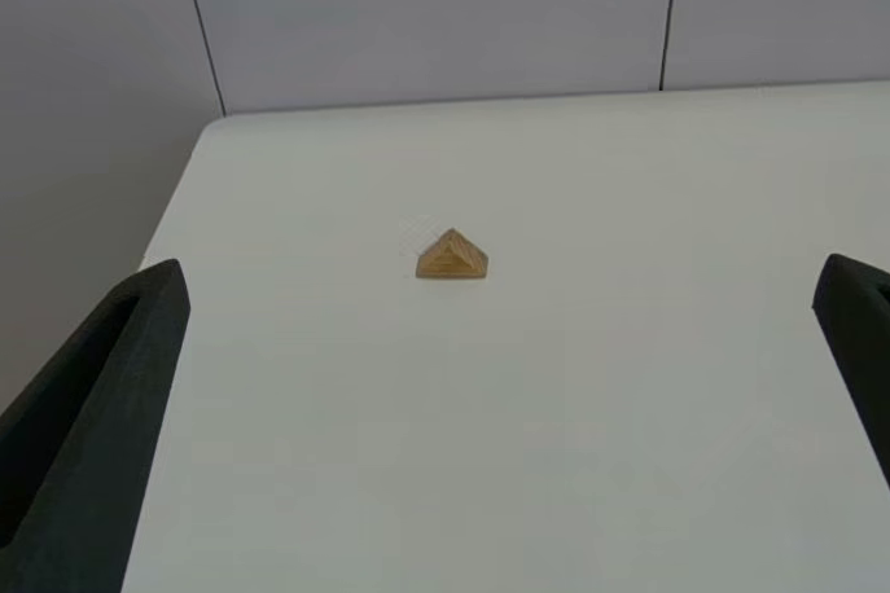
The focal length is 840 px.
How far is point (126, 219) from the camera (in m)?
0.854
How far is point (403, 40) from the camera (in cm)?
72.0
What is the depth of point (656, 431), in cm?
46.0
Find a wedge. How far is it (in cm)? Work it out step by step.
Location: (452, 257)
Edges: (420, 254), (485, 254)
Size in the image = 485 − 420 = 65 px
Physical size ≈ 4.4 cm
Depth = focal length × physical size ÷ size in the image = 840 × 4.4 ÷ 65 = 56.9 cm
